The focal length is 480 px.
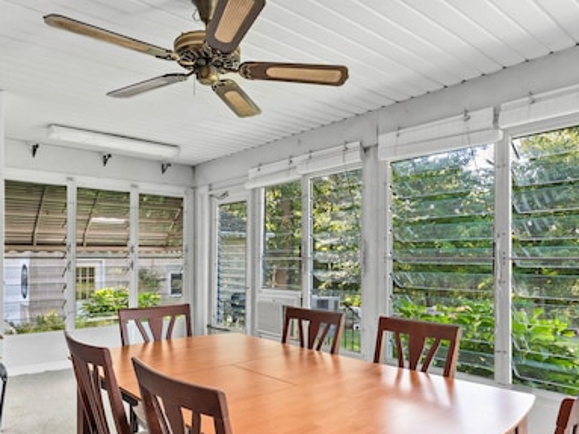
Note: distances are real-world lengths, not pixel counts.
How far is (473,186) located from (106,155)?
14.1 ft

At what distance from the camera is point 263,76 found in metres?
2.28

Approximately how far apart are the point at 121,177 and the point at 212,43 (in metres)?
4.50

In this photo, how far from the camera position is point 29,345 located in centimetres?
517

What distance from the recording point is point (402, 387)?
6.14 feet

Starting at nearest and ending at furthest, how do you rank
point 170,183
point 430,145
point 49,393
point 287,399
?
point 287,399 → point 430,145 → point 49,393 → point 170,183

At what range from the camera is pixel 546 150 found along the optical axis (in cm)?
305

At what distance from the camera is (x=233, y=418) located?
1.51 metres

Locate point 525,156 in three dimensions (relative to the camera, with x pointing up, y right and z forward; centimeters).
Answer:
(39, 156, 315)

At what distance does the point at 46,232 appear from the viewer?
546 cm

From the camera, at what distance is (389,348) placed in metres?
3.79

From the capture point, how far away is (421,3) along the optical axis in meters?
2.45

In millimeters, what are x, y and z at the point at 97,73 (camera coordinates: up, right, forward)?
(964, -1297, 3346)

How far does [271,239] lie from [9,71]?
2.88 metres

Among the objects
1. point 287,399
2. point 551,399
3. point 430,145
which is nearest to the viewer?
point 287,399

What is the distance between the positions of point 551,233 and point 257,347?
1959mm

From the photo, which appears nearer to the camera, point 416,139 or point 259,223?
point 416,139

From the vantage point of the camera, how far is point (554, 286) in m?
2.94

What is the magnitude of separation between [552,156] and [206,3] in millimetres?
2252

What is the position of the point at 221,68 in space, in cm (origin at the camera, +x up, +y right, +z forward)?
(68, -31, 228)

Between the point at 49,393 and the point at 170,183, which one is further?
the point at 170,183

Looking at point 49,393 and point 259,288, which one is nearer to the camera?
point 49,393

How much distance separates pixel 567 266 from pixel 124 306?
4837 mm
